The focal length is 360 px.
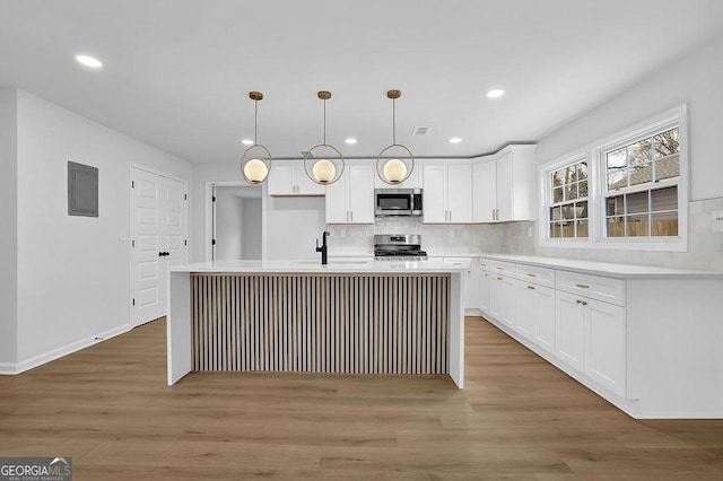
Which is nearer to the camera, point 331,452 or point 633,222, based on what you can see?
point 331,452

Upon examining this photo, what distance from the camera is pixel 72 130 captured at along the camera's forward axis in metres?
3.69

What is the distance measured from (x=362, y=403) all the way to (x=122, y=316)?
3.51 meters

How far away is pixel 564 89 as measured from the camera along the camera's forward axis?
3.14 metres

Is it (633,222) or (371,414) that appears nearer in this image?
(371,414)

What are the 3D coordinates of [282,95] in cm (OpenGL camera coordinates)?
(-70, 130, -323)

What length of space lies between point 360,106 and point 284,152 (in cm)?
221

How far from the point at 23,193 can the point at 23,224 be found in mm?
265

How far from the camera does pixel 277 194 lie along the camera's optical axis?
5730 mm

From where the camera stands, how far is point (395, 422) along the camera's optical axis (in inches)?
88.1

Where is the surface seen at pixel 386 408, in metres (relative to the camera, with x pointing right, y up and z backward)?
(0.17, -1.13, -2.43)

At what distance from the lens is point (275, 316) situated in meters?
3.11

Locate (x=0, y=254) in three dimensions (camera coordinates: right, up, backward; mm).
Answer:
(-3104, -121, -3105)

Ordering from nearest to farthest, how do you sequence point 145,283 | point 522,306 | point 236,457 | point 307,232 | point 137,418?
point 236,457 < point 137,418 < point 522,306 < point 145,283 < point 307,232

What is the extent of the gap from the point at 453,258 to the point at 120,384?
164 inches

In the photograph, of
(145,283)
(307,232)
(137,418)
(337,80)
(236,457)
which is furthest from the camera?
(307,232)

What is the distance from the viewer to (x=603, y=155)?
354cm

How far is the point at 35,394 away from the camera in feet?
8.68

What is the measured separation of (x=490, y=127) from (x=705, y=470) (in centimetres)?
343

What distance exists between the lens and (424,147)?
5.06m

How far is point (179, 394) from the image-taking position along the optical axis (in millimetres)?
2648

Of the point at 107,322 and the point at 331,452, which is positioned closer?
the point at 331,452

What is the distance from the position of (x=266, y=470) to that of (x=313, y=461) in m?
0.24
